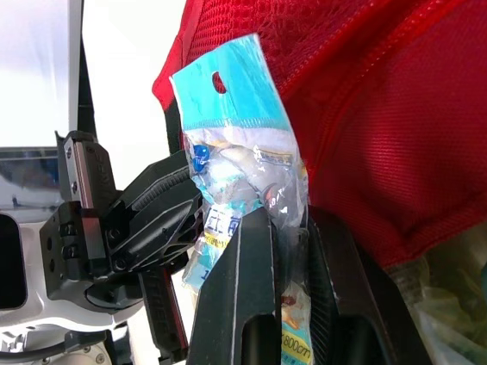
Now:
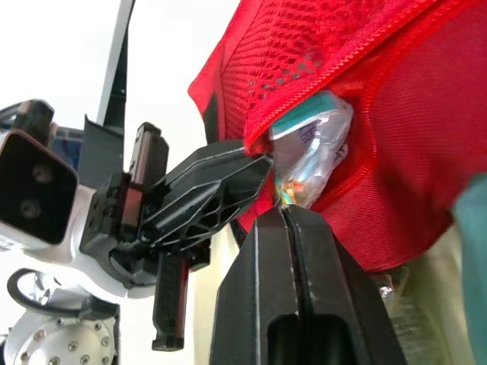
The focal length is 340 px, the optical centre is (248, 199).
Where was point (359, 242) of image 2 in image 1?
hidden
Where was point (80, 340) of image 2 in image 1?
out of view
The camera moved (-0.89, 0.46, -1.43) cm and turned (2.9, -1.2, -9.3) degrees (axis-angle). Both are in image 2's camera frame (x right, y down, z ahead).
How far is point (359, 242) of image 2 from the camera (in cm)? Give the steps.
In image 1: hidden, so can't triangulate
Estimated depth ≈ 12.0 cm
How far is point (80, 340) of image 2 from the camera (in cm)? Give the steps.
In image 1: out of view, so can't triangulate
Estimated depth ≈ 22.1 cm
